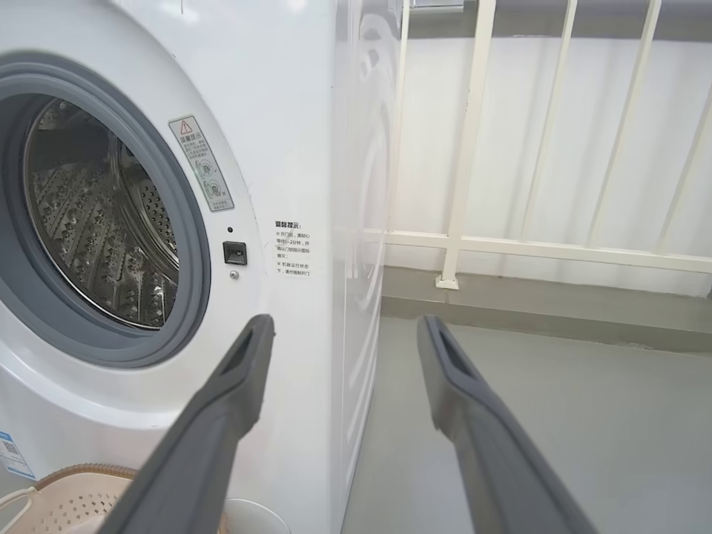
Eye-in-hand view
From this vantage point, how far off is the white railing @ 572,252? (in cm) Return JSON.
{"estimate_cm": 118.0}
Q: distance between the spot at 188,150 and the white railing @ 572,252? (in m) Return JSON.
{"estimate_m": 1.190}
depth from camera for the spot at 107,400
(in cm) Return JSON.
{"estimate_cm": 45.4}
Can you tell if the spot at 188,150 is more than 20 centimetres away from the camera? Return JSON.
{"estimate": true}
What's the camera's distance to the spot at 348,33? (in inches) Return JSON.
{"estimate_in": 10.7}
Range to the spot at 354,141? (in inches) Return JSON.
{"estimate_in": 13.0}
